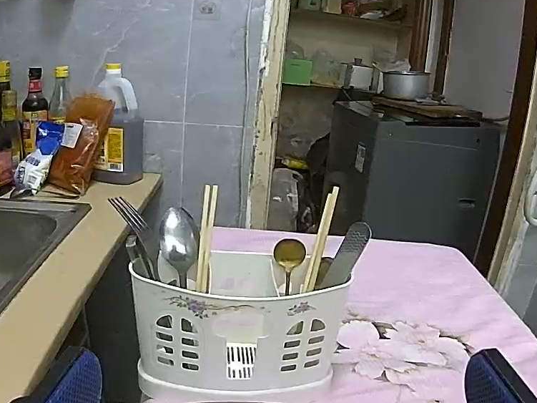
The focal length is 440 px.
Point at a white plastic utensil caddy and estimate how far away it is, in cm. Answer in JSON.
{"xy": [237, 342], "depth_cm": 35.0}
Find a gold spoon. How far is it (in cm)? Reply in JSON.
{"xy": [288, 252], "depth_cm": 39.5}
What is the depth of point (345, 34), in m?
2.15
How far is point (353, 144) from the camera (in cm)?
153.8
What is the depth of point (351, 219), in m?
1.57
